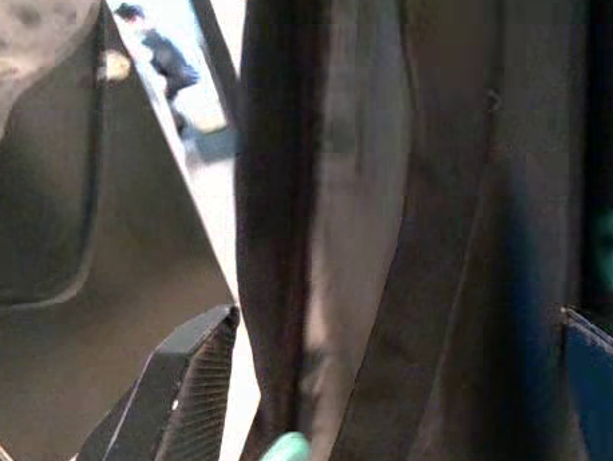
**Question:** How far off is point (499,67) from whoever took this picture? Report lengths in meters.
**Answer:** 0.098 m.

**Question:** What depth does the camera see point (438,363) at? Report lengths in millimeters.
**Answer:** Approximately 103 mm.

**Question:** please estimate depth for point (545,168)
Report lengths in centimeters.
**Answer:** Point (545,168) sits about 9.8 cm away.

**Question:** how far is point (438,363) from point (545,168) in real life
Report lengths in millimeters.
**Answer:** Roughly 43 mm in a straight line.

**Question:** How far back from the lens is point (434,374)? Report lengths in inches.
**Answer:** 4.1 in, roughly.

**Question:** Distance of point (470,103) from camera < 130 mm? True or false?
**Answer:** True.

